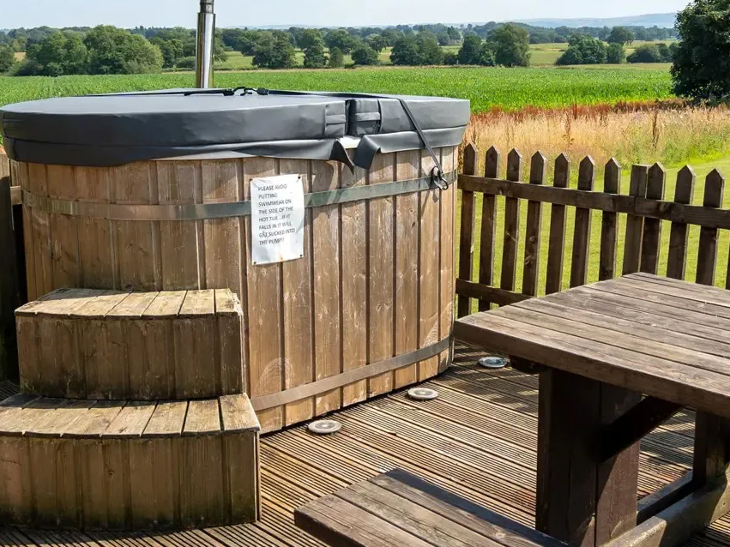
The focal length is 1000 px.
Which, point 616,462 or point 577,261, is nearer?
point 616,462

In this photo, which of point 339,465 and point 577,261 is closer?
point 339,465

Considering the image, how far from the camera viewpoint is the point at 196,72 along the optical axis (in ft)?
22.2

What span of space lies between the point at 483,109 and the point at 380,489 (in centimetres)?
2773

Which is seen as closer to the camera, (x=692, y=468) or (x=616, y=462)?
(x=616, y=462)

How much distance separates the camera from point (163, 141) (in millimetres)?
4368

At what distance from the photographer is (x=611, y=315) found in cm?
331

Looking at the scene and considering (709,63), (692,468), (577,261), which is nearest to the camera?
(692,468)

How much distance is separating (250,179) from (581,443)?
79.4 inches

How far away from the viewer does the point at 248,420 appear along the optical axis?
13.4ft

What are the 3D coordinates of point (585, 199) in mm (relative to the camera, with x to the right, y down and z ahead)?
(1332, -448, 5951)

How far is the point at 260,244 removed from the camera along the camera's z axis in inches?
183

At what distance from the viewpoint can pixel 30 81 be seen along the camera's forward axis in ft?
212

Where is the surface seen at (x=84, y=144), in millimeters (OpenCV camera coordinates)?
(-1221, -566, 4434)

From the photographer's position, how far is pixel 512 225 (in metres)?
6.53

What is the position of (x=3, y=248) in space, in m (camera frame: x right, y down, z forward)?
(-1.97, -0.14, 5.56)

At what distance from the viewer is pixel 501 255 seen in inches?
280

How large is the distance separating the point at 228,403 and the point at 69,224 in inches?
46.8

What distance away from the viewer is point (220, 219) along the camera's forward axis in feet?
15.0

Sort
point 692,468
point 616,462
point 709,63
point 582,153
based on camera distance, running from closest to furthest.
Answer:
point 616,462
point 692,468
point 582,153
point 709,63

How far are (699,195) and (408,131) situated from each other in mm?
6912

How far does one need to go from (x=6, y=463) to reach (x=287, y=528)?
114 cm

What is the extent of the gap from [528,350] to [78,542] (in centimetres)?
207
